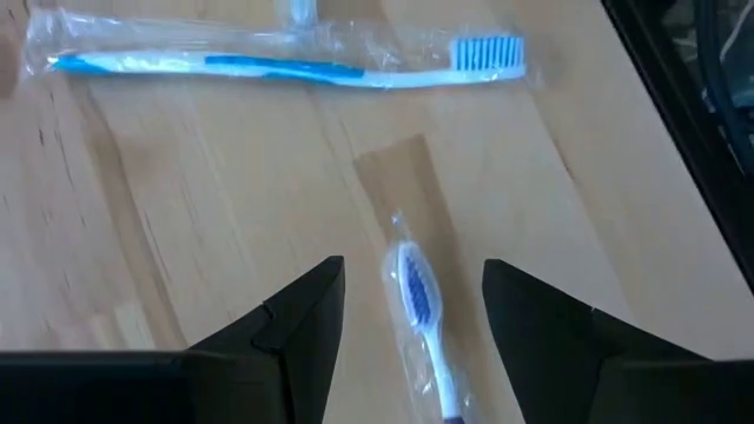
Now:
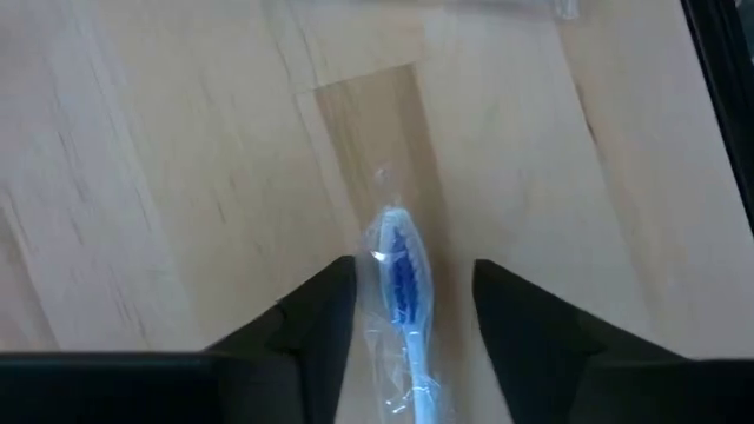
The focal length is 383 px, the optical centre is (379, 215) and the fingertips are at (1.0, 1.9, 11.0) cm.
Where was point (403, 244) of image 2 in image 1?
[413, 267]
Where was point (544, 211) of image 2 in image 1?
[535, 234]
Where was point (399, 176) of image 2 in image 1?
[415, 217]
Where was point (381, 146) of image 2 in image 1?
[403, 196]
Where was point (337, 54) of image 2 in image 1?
[367, 134]
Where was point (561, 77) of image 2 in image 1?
[539, 133]
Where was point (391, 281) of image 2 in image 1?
[408, 293]
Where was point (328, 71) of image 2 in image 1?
[360, 147]
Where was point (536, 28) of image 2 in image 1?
[515, 99]
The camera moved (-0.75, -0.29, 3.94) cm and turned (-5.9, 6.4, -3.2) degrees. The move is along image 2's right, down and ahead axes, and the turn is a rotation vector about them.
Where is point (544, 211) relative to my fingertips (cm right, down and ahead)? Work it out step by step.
Match in image 1: (535, 234)
Lens distortion: small
Corrected for the turn = (535, 234) rotated by (5.9, -6.4, 3.2) degrees = (487, 202)
Parallax in x = 487 − 544 = -57 px
Pixels from centre = 487 − 379 = 108 px
Depth = (focal length × move right − pixels from centre × move ahead) / parallax = (383 × (-0.75) − 108 × 3.94) / (-57) = (-287.25 − 425.52) / (-57) = -712.77 / (-57) = 12.5 cm
Right of the camera = (x − centre x) × depth / focal length = (544 − 379) × 12.5 / 383 = 5.4 cm
Down from the camera = (y − centre y) × depth / focal length = (211 − 215) × 12.5 / 383 = -0.1 cm
Offset = (right, down, depth) − fingertips = (5.4, -0.1, 12.5) − (1.0, 1.9, 11.0) = (4.4, -2.0, 1.5) cm
If I closed now, would that point be between the fingertips? no
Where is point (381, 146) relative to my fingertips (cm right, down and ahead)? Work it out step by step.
Match in image 1: (403, 196)
Lens distortion: small
Corrected for the turn = (403, 196) rotated by (5.9, -6.4, 3.2) degrees = (362, 156)
Parallax in x = 362 − 381 = -19 px
Pixels from centre = 362 − 379 = -17 px
Depth = (focal length × move right − pixels from centre × move ahead) / parallax = (383 × (-0.75) − (-17) × 3.94) / (-19) = (-287.25 − (-66.98)) / (-19) = -220.27 / (-19) = 11.6 cm
Right of the camera = (x − centre x) × depth / focal length = (381 − 379) × 11.6 / 383 = 0.1 cm
Down from the camera = (y − centre y) × depth / focal length = (146 − 215) × 11.6 / 383 = -2.1 cm
Offset = (right, down, depth) − fingertips = (0.1, -2.1, 11.6) − (1.0, 1.9, 11.0) = (-0.9, -4.0, 0.6) cm
If I closed now, would that point be between the fingertips? no
